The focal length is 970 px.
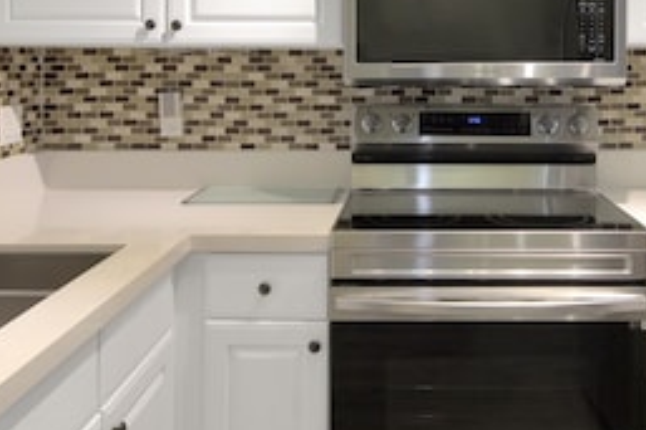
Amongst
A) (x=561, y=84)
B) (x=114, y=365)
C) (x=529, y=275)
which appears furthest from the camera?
(x=561, y=84)

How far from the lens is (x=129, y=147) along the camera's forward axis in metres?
2.96

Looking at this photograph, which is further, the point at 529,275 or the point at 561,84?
the point at 561,84

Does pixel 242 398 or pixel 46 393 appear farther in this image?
pixel 242 398

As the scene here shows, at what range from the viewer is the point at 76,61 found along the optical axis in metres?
2.93

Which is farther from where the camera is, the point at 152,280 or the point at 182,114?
the point at 182,114

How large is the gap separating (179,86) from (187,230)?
766 mm

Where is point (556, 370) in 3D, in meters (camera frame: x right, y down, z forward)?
(0.53, 0.35, 2.18)

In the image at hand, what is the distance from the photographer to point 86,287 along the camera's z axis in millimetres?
1690

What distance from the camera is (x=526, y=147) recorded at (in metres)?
2.73

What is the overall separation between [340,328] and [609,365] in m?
0.61

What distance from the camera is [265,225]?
92.2 inches

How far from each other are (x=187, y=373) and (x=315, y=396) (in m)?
0.29

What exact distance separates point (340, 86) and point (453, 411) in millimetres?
1084

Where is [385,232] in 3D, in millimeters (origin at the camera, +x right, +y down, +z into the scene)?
(145, 38, 2214)

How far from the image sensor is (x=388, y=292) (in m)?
2.21

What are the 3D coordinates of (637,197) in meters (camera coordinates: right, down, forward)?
(0.89, -0.05, 2.68)

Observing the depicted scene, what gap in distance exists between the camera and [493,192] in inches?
107

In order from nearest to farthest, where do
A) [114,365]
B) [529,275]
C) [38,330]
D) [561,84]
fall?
1. [38,330]
2. [114,365]
3. [529,275]
4. [561,84]

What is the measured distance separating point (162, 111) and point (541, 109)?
1116mm

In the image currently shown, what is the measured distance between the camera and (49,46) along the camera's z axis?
9.25 ft

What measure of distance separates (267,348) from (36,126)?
113 centimetres

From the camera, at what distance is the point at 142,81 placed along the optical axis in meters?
2.93
